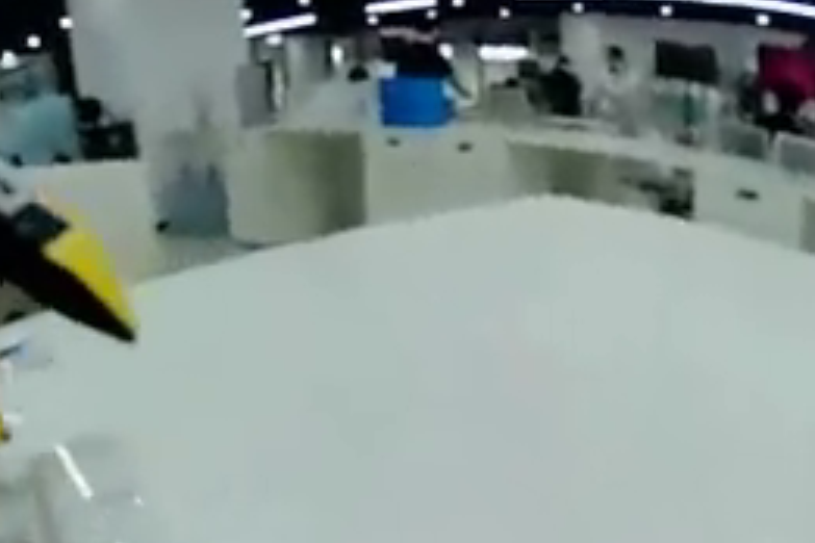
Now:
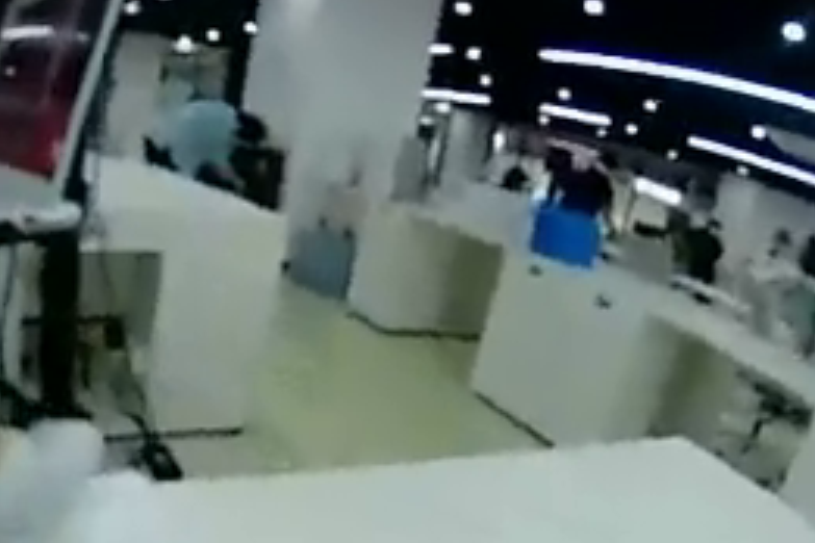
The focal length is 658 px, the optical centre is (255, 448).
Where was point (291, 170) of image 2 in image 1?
[141, 134]
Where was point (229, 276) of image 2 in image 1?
[102, 231]
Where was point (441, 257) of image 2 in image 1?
[306, 163]
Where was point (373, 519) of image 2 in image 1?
[241, 281]
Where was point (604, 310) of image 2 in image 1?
[467, 153]
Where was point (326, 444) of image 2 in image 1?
hidden
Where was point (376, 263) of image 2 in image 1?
[247, 191]
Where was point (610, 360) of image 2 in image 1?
[489, 198]
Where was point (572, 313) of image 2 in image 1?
[439, 166]
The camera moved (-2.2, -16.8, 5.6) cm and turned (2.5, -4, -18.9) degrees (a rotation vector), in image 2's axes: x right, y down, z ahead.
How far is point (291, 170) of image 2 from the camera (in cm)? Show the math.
Same point in image 1: (141, 134)
Lens distortion: too large to triangulate
Depth ≈ 394.3 cm
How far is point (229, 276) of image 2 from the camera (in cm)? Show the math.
Same point in image 1: (102, 231)
Lens distortion: too large to triangulate
Depth ≈ 196.8 cm
